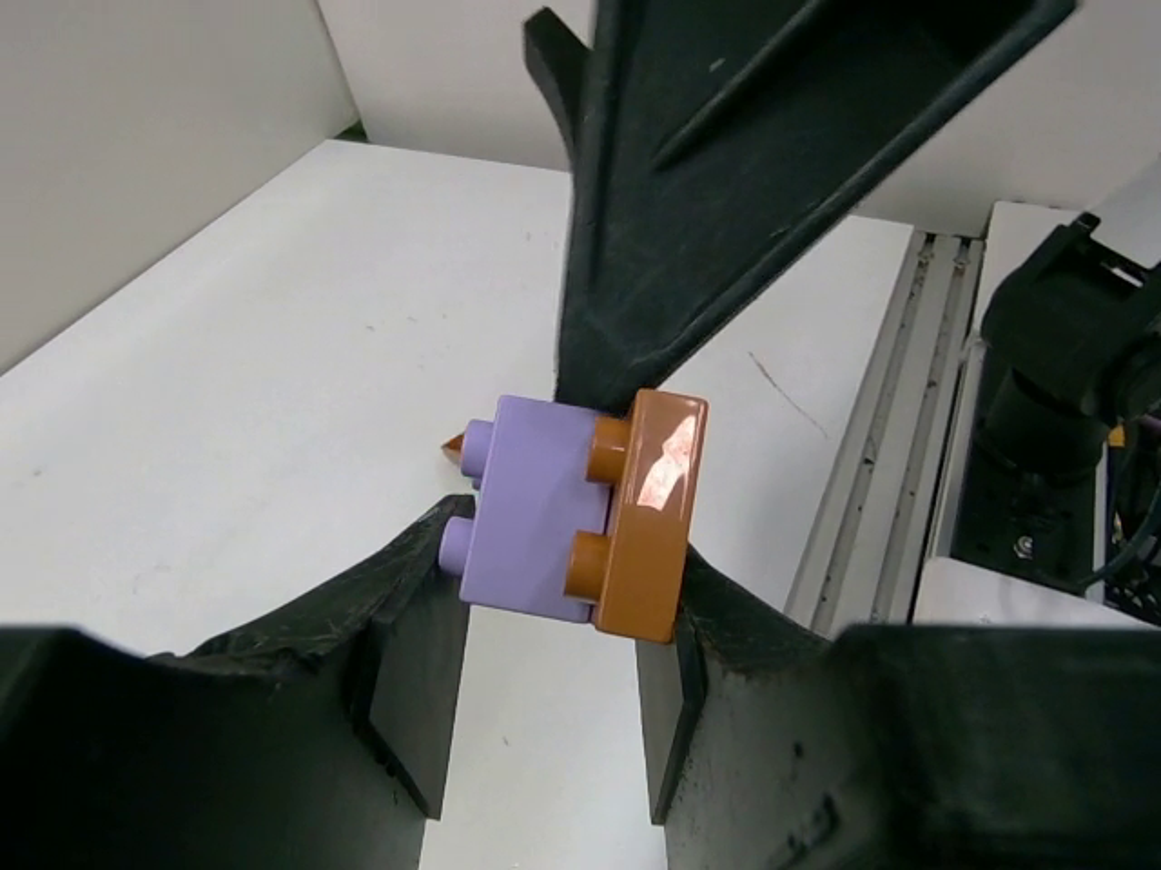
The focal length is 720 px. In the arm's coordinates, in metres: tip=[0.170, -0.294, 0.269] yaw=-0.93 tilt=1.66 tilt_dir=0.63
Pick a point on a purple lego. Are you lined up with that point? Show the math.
Purple lego: pixel (526, 457)
Spot straight below the gripper: (623, 859)
Error right in the picture ~ 0.003 m
Error up in the picture ~ -0.021 m (measured in the arm's xy plane; from this camera angle, the point appears above the landing spot)
Picture right, in the arm's axes = (cos(yaw), sin(yaw)) = (cos(-0.93), sin(-0.93)) = (0.598, -0.802)
Picture up, in the arm's axes = (-sin(yaw), cos(yaw)) = (0.802, 0.598)
Move = error right * picture right + error up * picture up = 0.003 * (0.598, -0.802) + (-0.021) * (0.802, 0.598) = (-0.015, -0.015) m
Target = tip + move = (0.170, -0.294) + (-0.015, -0.015) = (0.155, -0.309) m
Distance to move = sqrt((-0.015)**2 + (-0.015)**2) = 0.021 m
Lined up (within 0.02 m)? 0.021 >= 0.02, so no
